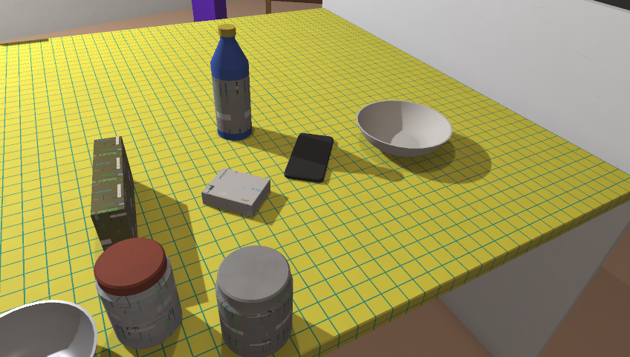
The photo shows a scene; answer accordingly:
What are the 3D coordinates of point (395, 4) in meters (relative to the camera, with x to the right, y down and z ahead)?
(0.236, -0.508, 1.229)

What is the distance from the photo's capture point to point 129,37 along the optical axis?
1.234 metres

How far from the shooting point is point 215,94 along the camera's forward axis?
0.773 metres

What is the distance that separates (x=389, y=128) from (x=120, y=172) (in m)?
0.525

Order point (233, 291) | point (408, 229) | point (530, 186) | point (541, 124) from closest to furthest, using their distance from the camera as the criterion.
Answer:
point (233, 291) < point (408, 229) < point (530, 186) < point (541, 124)

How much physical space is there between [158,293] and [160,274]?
2.0cm

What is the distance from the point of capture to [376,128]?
0.862 m

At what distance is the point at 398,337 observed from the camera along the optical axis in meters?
1.295

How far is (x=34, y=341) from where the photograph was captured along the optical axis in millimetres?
465

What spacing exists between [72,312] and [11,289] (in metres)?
0.122

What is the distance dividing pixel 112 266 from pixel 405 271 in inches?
14.39

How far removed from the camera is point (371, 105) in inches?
33.99

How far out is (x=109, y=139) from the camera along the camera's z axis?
647 mm

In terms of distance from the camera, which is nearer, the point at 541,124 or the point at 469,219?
the point at 469,219

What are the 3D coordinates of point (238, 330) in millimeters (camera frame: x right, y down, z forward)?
(-79, 157, 434)

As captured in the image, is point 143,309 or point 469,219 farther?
point 469,219

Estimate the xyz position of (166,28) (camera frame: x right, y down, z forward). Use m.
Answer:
(-0.462, -0.467, 1.310)

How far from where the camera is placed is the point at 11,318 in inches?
18.03

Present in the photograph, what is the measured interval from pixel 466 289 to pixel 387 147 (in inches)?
29.27

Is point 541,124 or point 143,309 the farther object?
point 541,124

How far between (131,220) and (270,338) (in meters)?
0.263

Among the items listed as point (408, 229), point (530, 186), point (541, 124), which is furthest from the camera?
point (541, 124)

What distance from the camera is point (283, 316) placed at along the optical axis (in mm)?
441
